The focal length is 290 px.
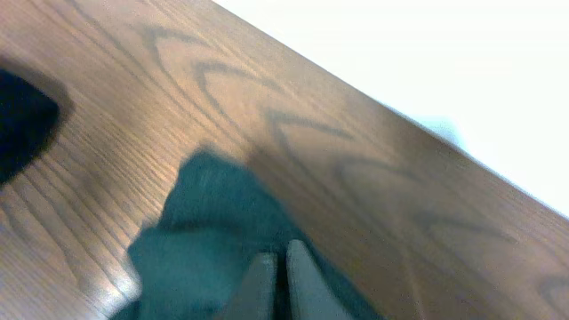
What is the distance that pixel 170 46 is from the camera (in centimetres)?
36.3

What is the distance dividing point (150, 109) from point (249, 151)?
0.407 feet

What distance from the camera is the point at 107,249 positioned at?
273 mm

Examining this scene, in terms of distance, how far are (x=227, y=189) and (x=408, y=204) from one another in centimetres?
19.6

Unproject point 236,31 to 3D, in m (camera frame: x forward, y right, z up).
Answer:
(0.380, -0.059, 0.168)

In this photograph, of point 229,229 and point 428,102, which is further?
point 428,102

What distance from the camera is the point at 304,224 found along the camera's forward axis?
29.6 centimetres

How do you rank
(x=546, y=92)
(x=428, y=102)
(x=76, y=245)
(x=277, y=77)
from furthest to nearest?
(x=277, y=77)
(x=428, y=102)
(x=76, y=245)
(x=546, y=92)

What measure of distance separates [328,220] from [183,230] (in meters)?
0.146

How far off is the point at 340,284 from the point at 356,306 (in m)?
0.023

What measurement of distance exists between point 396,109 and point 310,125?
113 mm

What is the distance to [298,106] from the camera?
34.6 cm

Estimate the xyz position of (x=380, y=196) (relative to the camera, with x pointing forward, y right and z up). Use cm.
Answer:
(31.4, 10.7, -4.1)

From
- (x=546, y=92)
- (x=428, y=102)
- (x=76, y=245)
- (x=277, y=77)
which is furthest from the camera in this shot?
(x=277, y=77)

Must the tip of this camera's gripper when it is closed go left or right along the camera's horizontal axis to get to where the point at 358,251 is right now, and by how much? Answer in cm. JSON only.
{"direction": "right", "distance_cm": 7.8}

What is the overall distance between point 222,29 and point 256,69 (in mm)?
77

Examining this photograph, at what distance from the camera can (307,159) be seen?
32.3 cm

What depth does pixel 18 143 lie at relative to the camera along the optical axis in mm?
279

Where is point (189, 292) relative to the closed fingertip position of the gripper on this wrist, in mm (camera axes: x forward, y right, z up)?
(164, -83, -86)

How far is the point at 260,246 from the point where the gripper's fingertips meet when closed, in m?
0.196

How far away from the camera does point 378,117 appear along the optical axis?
35.0cm

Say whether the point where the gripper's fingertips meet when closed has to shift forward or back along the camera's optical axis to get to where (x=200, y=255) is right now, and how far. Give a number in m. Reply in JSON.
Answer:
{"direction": "forward", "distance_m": 0.172}

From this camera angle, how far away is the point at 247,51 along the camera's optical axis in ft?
1.213

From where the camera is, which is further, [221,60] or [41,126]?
[221,60]

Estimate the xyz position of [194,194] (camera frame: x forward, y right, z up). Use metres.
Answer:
(0.297, -0.090, -0.037)

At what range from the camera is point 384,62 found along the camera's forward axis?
316mm

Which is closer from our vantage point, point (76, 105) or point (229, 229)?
point (229, 229)
